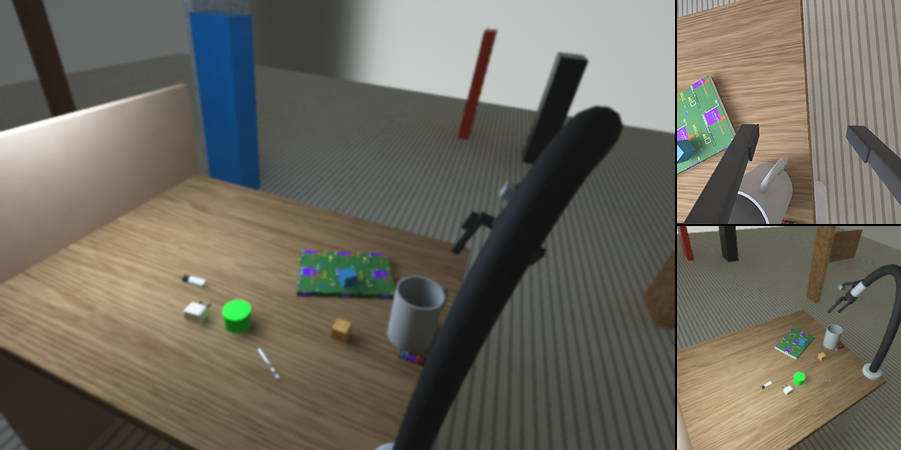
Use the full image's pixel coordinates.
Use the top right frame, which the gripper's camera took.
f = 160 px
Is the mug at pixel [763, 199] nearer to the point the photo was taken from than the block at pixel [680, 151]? yes
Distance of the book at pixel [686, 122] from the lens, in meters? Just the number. 0.296
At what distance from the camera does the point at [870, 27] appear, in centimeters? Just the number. 83.2
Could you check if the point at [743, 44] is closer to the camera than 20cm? no
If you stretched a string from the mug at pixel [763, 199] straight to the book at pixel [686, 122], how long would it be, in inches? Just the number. 8.9
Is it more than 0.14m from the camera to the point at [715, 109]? yes
